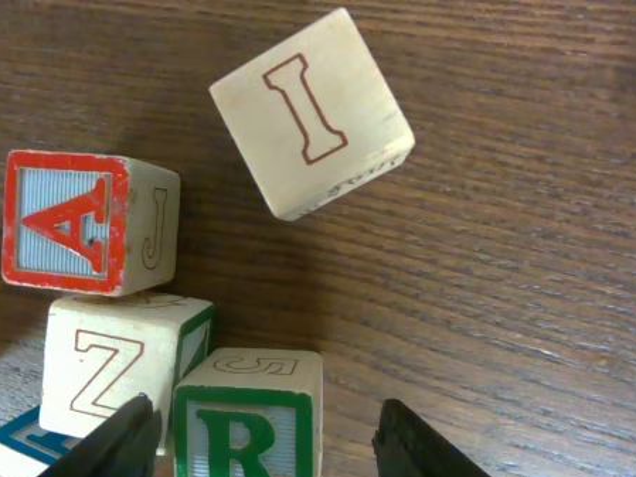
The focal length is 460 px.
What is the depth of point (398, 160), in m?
0.103
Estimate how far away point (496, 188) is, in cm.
11.3
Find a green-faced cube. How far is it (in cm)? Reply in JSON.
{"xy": [129, 341], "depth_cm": 9.8}
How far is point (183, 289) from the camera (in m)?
0.128
